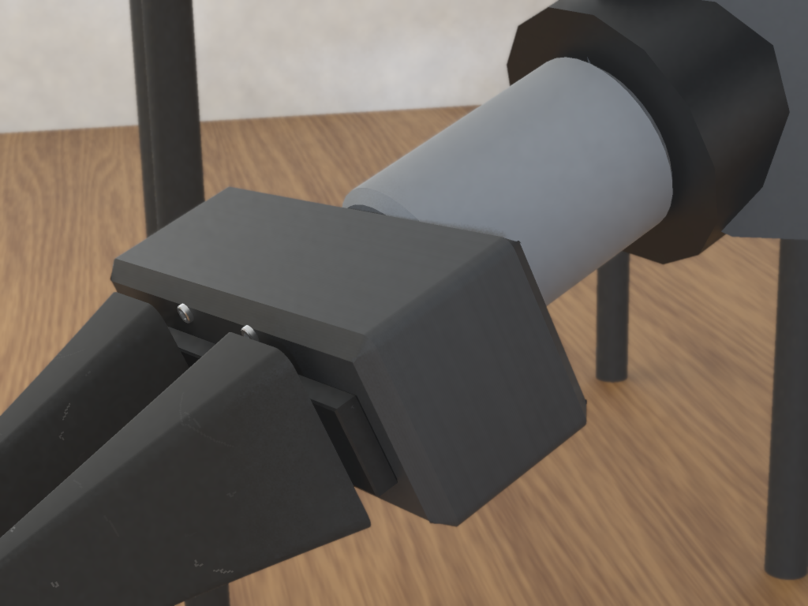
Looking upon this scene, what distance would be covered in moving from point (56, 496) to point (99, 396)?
49 millimetres

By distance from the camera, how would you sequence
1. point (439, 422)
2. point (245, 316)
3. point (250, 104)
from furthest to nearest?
1. point (250, 104)
2. point (245, 316)
3. point (439, 422)

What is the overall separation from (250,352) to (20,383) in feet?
3.795

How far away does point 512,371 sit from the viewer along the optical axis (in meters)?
0.346

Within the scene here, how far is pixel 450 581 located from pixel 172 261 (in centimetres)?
69.8

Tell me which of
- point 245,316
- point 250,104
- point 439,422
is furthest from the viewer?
point 250,104

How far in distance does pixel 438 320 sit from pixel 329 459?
0.040 meters

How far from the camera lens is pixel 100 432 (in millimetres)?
389

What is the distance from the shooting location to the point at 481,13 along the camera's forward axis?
8.583 feet

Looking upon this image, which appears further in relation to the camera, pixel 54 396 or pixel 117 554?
pixel 54 396

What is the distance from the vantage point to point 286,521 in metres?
0.350

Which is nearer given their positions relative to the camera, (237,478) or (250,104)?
(237,478)

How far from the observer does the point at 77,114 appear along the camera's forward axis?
2.545m

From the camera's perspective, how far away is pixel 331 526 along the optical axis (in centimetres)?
35.4

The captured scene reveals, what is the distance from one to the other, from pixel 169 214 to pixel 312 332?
592 mm

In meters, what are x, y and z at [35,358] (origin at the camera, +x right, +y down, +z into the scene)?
(-0.343, 0.052, 1.522)

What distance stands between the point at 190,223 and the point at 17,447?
8.5cm

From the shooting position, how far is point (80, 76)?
8.299ft

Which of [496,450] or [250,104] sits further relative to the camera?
[250,104]

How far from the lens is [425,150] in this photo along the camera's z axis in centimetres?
40.6

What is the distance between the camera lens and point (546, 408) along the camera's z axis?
1.158 ft

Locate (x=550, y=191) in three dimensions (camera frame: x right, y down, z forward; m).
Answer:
(0.036, -0.027, 0.398)

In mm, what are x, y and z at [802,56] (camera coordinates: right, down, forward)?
(100, -62, 413)
